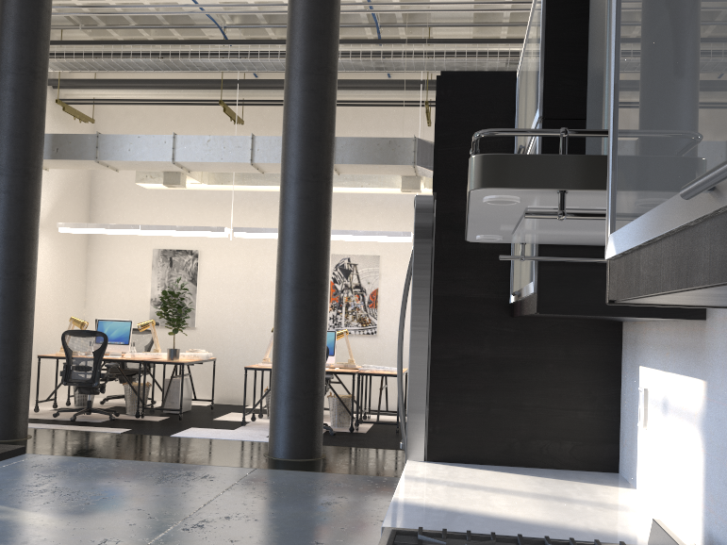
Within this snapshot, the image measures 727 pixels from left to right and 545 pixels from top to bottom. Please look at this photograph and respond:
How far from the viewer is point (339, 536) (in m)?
5.18

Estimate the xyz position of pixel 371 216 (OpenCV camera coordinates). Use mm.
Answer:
(126, -840, 12549)

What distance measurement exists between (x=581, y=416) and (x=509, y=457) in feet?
0.87

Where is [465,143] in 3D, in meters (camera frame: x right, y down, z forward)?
(0.34, -0.43, 2.79)

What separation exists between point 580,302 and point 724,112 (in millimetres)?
1324

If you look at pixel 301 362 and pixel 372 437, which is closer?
pixel 301 362

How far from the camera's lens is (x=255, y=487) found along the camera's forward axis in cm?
657

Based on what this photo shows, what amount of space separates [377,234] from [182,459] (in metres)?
4.29

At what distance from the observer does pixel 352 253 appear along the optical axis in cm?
1255

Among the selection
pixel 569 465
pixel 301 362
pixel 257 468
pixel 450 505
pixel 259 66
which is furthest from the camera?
pixel 259 66

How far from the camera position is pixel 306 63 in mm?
8132

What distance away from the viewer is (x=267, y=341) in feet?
41.4

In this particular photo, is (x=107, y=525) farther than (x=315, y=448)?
No

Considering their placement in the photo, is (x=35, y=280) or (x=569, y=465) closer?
(x=569, y=465)

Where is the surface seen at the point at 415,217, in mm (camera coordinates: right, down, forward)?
(173, -184, 2800)

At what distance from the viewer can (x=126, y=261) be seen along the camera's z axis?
12947 millimetres

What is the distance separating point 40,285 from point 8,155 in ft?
11.6

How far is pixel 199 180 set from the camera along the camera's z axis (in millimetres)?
11089

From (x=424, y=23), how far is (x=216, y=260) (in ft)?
15.6

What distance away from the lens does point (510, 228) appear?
1561mm

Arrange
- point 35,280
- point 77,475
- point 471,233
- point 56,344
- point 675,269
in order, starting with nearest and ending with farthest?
point 675,269 < point 471,233 < point 77,475 < point 35,280 < point 56,344

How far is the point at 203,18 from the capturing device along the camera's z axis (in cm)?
1096

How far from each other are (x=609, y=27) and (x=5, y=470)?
21.9 feet
